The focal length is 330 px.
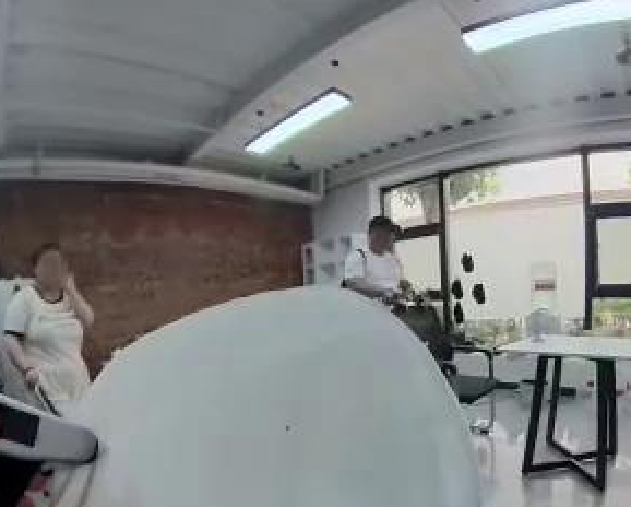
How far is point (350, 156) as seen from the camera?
551.4 centimetres

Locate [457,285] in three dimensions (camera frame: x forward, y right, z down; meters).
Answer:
(4.593, 2.027, 0.391)

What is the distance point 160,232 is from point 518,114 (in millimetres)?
4907

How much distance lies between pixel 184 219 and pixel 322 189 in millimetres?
2265

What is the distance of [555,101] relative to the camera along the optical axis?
3.257 meters

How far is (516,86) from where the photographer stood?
126.10 inches

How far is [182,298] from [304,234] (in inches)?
95.51

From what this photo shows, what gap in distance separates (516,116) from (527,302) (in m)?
2.432

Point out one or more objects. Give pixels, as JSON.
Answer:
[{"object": "cushion", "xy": [271, 442]}]

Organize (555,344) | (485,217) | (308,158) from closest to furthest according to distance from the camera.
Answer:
(555,344) → (485,217) → (308,158)

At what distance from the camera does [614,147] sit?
123.79 inches

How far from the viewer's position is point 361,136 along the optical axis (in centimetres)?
484.2

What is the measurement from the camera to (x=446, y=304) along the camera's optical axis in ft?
15.509

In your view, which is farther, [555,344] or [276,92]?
[276,92]

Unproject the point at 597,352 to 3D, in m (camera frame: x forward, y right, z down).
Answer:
(1.371, 1.571, 0.478)

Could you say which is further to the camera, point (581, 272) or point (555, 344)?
point (581, 272)

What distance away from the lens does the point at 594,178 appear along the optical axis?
3318 mm

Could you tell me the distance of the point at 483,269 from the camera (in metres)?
4.381
